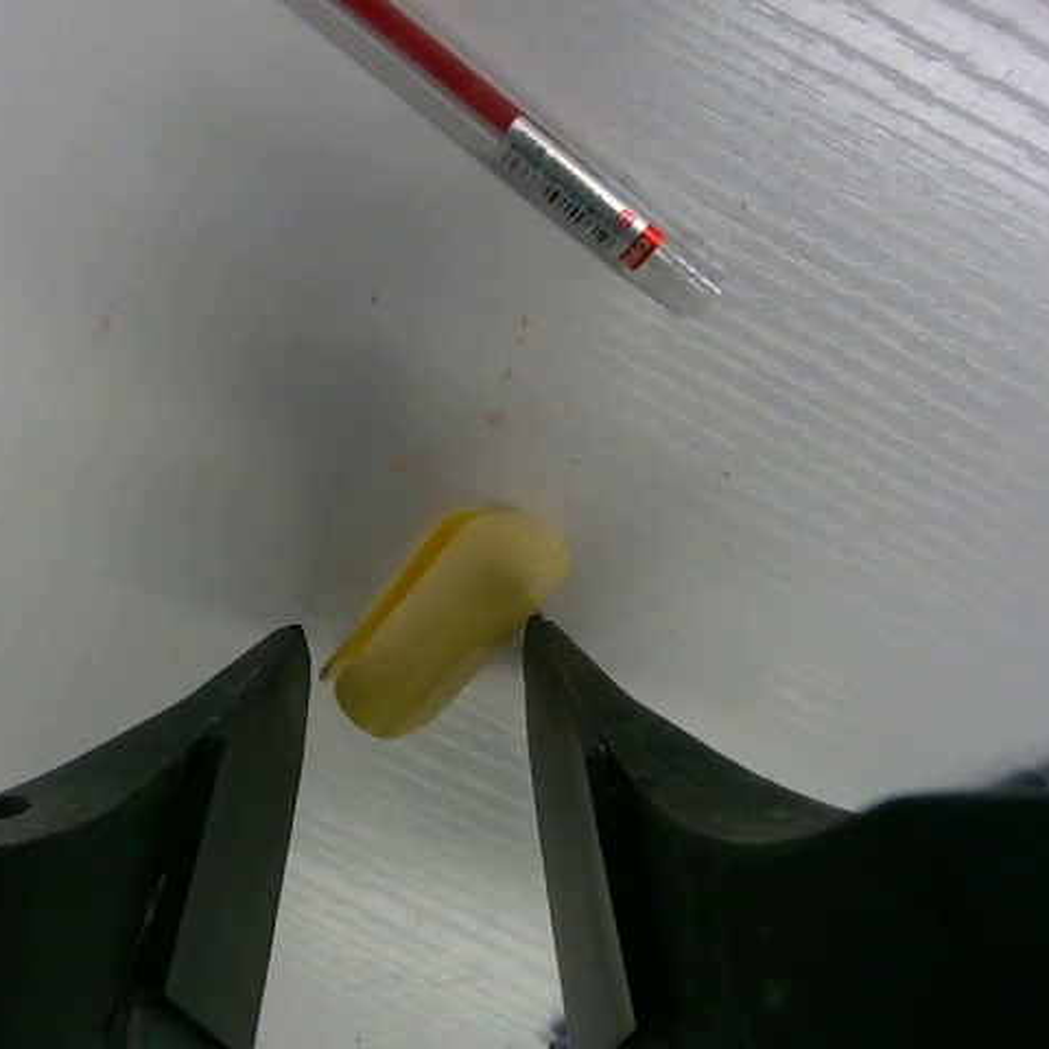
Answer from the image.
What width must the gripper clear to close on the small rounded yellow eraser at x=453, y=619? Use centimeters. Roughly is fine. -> 2 centimeters
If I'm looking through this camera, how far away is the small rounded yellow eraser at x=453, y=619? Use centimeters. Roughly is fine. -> 14 centimeters
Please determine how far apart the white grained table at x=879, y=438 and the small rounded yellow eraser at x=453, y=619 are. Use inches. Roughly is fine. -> 3 inches
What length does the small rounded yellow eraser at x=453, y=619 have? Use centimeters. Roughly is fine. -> 5 centimeters
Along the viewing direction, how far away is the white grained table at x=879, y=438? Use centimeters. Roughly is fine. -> 13 centimeters
